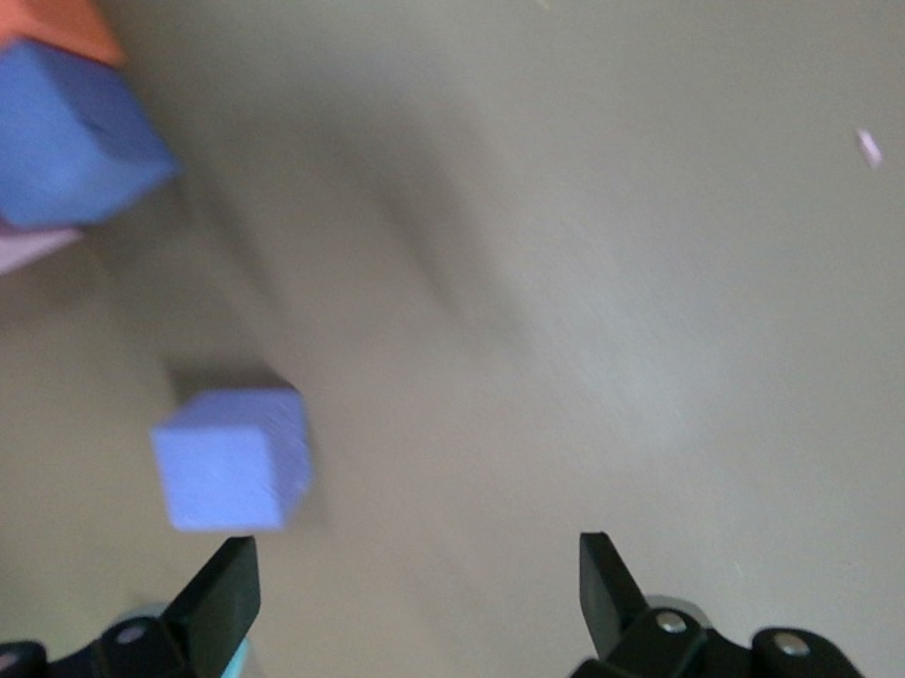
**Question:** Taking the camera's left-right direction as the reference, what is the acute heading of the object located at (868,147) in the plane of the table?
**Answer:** approx. 55 deg

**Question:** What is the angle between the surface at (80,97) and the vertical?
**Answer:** approx. 1 deg

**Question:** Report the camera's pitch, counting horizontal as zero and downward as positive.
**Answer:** approx. 75 deg

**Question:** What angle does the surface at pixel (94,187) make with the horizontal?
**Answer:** approx. 89 deg

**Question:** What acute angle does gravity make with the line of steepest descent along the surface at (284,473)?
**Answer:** approx. 0 deg

